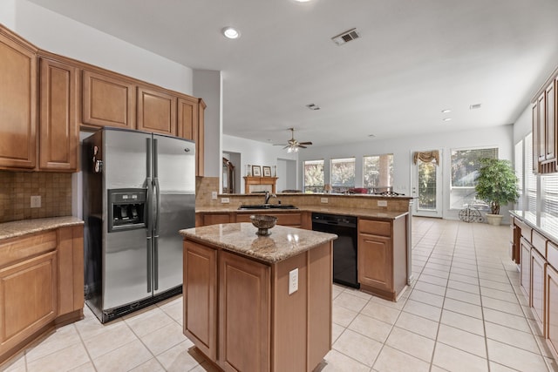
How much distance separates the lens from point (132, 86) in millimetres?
2635

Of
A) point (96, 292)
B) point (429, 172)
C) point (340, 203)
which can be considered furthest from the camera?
point (429, 172)

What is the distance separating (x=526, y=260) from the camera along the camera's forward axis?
2.28m

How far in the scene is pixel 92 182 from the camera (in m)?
2.29

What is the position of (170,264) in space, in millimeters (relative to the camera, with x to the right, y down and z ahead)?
(-1143, 826, 2537)

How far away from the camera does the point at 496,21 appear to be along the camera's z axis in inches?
96.0

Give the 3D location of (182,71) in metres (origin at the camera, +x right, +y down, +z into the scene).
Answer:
(-1.35, -1.61, 3.38)

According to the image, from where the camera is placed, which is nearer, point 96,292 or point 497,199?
point 96,292

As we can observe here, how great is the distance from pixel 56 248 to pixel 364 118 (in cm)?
611

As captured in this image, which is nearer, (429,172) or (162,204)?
(162,204)

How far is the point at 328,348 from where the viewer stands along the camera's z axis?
1645 millimetres

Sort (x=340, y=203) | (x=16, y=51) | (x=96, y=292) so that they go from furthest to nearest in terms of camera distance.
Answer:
(x=340, y=203), (x=96, y=292), (x=16, y=51)

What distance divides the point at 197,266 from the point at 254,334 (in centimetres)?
61

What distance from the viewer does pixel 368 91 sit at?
427cm

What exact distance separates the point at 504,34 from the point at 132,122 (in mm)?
4179

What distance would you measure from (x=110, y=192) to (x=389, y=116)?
5885mm

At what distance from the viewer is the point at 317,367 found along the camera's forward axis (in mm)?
1641

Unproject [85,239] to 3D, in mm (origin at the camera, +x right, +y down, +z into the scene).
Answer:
(-1927, 531, 2404)

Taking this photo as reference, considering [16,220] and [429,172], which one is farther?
[429,172]

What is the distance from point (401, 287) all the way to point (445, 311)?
1.55ft

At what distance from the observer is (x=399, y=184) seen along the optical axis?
8586 millimetres

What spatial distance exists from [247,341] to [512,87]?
18.4 feet

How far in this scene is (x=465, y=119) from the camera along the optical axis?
620 cm
